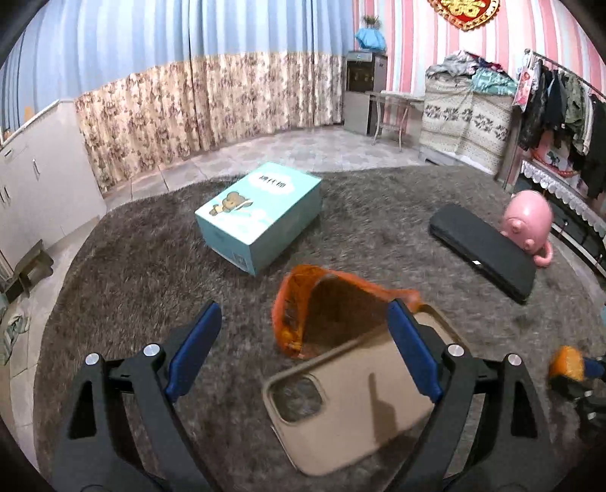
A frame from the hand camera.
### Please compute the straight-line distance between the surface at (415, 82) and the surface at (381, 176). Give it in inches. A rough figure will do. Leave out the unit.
98

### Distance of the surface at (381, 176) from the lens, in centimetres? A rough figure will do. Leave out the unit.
32

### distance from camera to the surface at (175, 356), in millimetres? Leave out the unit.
67

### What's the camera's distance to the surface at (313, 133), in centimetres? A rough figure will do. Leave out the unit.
239

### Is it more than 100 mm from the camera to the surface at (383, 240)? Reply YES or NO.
YES

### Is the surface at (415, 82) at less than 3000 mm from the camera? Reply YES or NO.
YES

